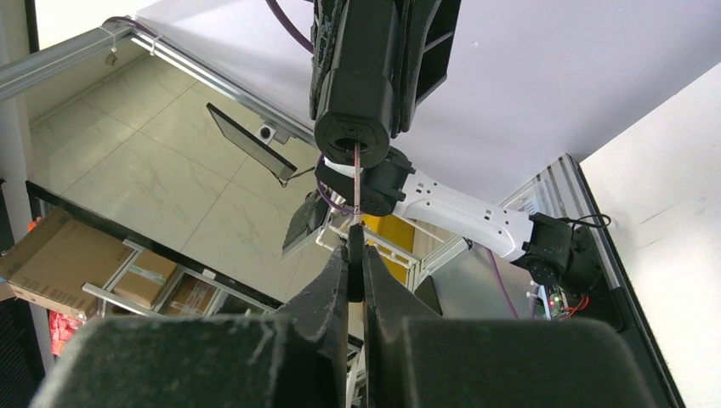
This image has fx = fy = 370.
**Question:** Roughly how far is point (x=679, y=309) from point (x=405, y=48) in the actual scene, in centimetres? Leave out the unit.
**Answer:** 51.1

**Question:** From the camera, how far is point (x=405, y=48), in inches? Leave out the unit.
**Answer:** 5.7

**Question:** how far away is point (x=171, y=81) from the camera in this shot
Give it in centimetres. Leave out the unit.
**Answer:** 330.1

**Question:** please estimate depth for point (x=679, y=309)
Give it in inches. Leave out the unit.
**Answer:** 17.4

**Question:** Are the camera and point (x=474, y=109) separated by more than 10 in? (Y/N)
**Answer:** Y

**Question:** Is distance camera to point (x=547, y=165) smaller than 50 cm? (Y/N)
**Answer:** N

